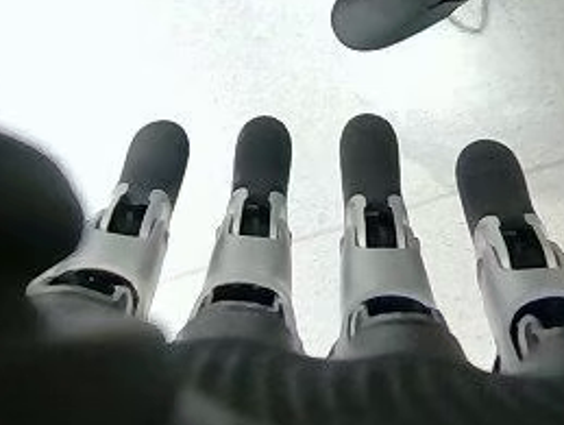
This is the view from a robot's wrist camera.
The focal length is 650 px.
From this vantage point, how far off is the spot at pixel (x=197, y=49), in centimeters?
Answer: about 58.0 cm
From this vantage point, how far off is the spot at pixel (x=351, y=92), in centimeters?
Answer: about 56.5 cm
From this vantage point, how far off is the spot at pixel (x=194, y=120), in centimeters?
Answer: about 60.5 cm
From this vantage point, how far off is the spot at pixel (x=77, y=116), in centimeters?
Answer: about 63.1 cm
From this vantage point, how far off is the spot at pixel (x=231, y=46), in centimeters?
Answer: about 57.3 cm
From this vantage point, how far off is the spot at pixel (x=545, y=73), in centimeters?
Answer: about 52.4 cm
